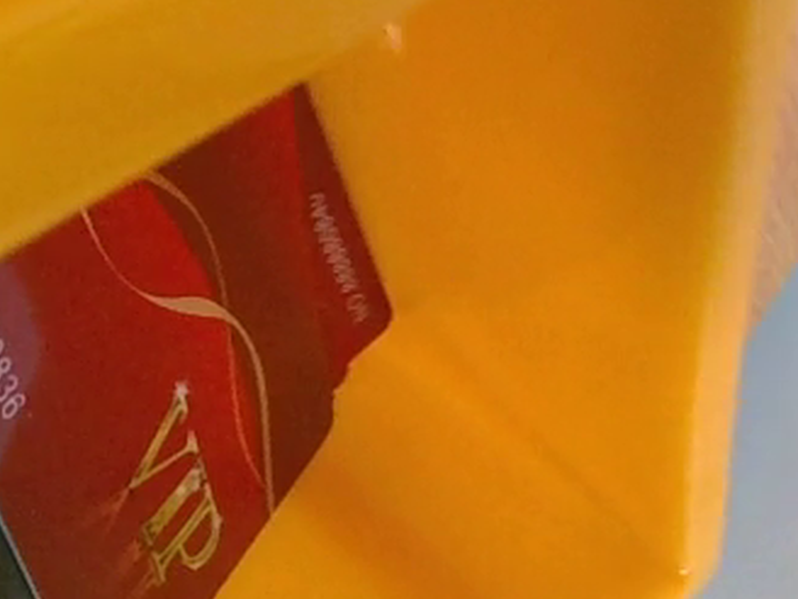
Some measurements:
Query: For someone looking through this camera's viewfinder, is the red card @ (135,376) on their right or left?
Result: left
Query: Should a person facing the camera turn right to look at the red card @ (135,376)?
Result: yes
